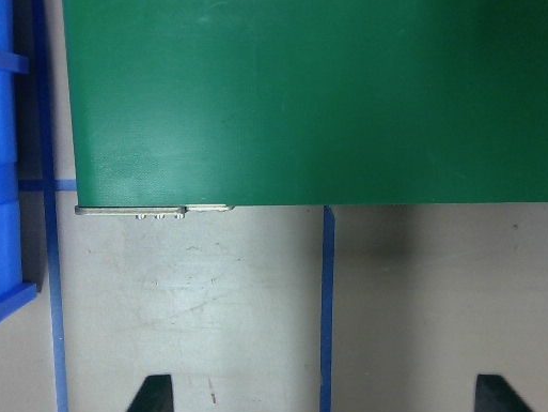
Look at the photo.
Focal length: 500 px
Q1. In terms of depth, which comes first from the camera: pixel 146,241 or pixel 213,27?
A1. pixel 213,27

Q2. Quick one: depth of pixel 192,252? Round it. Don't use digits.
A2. forty-four centimetres

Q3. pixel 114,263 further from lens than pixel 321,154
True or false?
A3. true

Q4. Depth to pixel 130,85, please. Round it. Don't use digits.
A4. thirty-five centimetres

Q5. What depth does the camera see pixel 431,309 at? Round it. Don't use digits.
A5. forty-four centimetres

